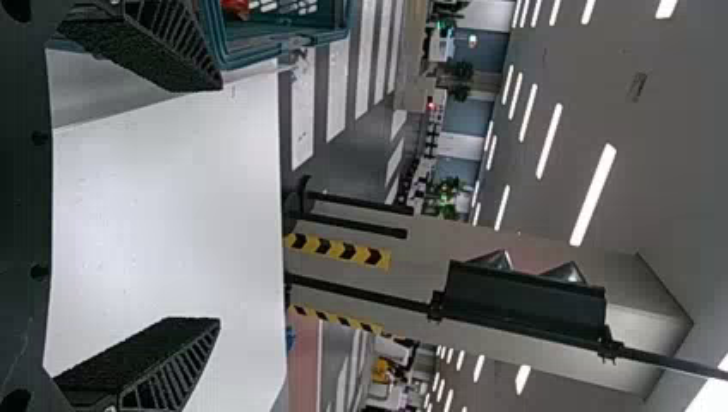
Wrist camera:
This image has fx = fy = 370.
Depth reading at the surface at (412, 225)? Use metres. A rough figure will do.
Answer: 3.2 m
How much is the distance from the surface at (388, 93) to the surface at (218, 127)? Use metres. A rough figure will do.
Answer: 5.7 m
Which object lies further away from the lens, the surface at (576, 170) or the surface at (388, 93)?
Answer: The surface at (388, 93)
Depth of the surface at (546, 393) from the viewer? Use metres. A rough figure will do.
Answer: 4.2 m
I'd like the distance from the camera to the surface at (218, 127). Use metres. A rough figure will do.
Answer: 0.5 m
